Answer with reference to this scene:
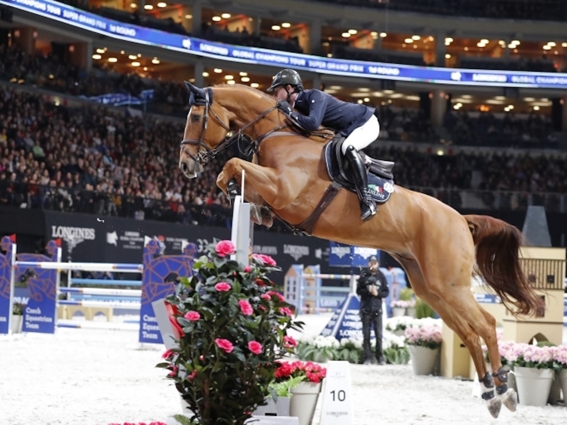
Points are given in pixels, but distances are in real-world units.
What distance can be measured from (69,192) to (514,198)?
22.9m

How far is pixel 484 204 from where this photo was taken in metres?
59.3

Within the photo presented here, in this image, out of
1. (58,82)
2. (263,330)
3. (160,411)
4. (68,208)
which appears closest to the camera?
(263,330)

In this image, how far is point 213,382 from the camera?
9311 mm

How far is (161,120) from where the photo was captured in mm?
61325

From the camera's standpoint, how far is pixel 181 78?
235 feet

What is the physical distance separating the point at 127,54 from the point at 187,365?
192 feet

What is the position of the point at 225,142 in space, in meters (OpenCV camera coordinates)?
(-0.46, -0.54, 12.94)

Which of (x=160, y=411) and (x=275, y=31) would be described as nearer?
(x=160, y=411)

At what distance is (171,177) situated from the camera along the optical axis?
53704mm

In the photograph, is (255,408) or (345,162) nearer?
(255,408)

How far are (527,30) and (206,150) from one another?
2605 inches

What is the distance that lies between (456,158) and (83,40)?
20.3 metres

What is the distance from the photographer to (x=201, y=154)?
41.0 ft

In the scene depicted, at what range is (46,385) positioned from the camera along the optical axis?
17739 millimetres

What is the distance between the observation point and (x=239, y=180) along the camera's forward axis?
1197 centimetres

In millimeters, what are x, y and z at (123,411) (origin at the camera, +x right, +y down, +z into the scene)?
(-1437, 1788, 14908)

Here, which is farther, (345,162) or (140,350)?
(140,350)

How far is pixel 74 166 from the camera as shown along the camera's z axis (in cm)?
4641

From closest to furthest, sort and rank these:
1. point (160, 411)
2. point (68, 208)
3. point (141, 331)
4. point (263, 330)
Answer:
point (263, 330) < point (160, 411) < point (141, 331) < point (68, 208)

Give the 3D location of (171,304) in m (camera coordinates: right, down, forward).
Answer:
(-0.66, 0.54, 9.78)

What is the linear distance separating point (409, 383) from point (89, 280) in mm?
15425

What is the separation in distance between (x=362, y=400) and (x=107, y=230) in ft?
79.1
